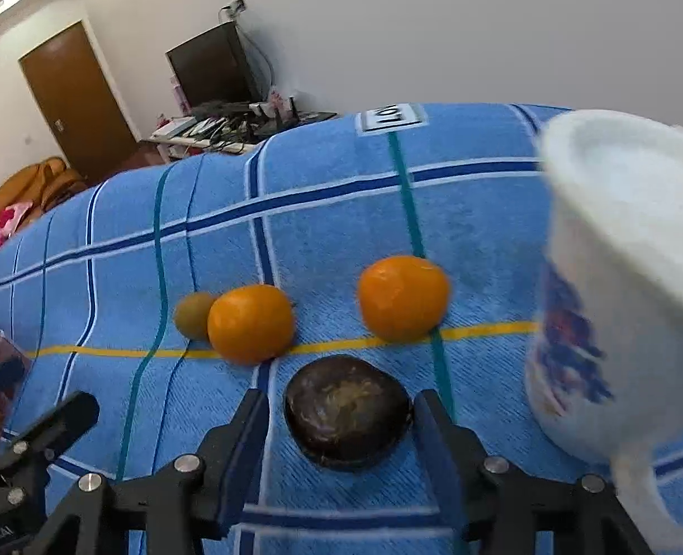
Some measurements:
How far is the surface at (x=314, y=83) from me, looking through this camera? Answer in mm. Tell me briefly. About 1329 mm from the camera.
How far is the surface at (x=123, y=370) from me, looking through this camera? Answer in mm. Tell me briefly. About 171 mm from the camera.
How far is the dark brown fruit at (x=349, y=414) from me, looking through this camera? Answer in mm. Tell me briefly. About 99 mm from the camera.
How far is the surface at (x=98, y=516) from me, looking through this camera? Answer in mm. Tell me briefly. About 45 mm from the camera.
How far is the surface at (x=196, y=86) from me, looking through this camera? Answer in mm. Tell me briefly. About 1667 mm from the camera.
How far is the surface at (x=622, y=413) from me, looking through this camera? Answer in mm. Tell me briefly. About 60 mm from the camera.
Give me the depth of the surface at (x=364, y=228). Answer in mm. Tell me briefly. Roughly 167 mm from the viewpoint.
